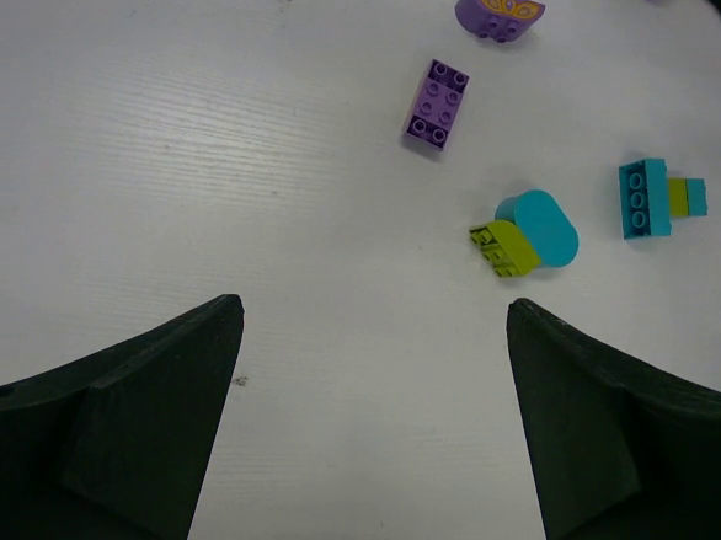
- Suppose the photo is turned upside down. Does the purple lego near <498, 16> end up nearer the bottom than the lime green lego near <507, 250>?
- yes
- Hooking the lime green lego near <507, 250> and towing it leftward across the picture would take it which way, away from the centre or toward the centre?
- toward the centre
